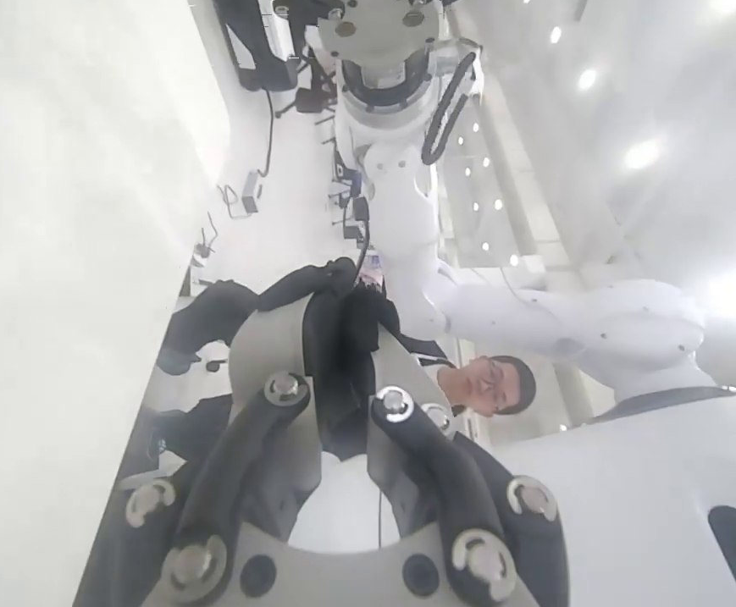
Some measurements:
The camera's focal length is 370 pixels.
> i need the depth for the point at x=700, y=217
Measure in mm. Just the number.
4290
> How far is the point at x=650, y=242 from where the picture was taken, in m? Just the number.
4.767
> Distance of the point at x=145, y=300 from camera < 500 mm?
yes
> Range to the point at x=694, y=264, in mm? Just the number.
4467
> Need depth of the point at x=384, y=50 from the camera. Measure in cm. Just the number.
23.0
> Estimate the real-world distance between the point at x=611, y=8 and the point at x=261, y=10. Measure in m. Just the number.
4.629
